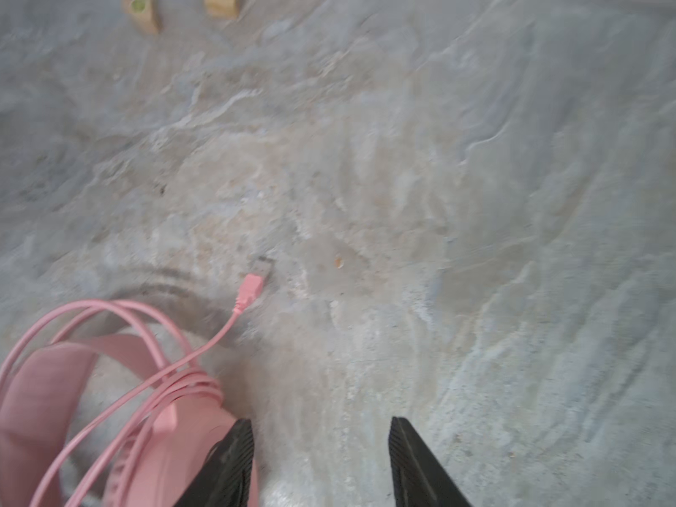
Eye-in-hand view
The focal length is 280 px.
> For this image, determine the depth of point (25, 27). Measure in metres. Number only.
0.293
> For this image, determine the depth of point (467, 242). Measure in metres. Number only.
0.267
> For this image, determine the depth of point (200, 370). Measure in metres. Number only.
0.186
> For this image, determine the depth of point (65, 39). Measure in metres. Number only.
0.293
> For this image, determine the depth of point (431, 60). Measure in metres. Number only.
0.307
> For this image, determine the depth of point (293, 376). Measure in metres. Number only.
0.232
